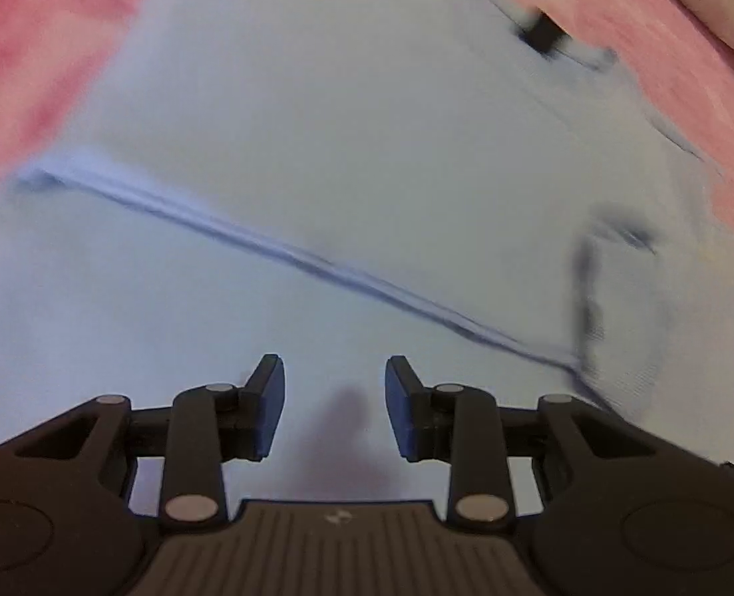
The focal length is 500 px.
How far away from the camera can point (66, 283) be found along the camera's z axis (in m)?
0.158

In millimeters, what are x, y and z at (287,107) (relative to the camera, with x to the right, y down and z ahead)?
(-34, -82, 202)

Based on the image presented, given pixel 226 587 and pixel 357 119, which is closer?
pixel 226 587

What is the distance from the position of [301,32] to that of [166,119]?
8.1cm

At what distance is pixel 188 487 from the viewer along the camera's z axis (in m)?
0.068

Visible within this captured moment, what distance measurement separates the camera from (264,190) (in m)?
0.190

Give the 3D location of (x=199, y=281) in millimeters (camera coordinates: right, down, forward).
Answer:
(-61, -5, 175)

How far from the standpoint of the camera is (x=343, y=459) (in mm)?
186

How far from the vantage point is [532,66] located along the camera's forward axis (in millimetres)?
276

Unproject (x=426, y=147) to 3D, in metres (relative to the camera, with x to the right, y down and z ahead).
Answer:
(0.029, -0.071, 0.226)

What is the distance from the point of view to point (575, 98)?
0.943 ft

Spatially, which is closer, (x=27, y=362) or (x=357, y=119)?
(x=27, y=362)

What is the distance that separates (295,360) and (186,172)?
8.3cm

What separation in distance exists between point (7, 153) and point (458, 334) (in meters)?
0.208

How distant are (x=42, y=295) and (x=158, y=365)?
5.1 cm

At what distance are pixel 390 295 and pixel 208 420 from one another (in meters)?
0.122

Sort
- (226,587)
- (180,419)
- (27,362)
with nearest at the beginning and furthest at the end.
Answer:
(226,587) < (180,419) < (27,362)

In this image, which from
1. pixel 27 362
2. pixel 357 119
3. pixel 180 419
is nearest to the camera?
pixel 180 419

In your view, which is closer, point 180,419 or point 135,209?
point 180,419

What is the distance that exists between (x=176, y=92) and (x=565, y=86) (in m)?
0.240

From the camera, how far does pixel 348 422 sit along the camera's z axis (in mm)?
188

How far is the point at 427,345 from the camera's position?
20.6 cm

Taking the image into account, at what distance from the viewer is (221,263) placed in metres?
0.180
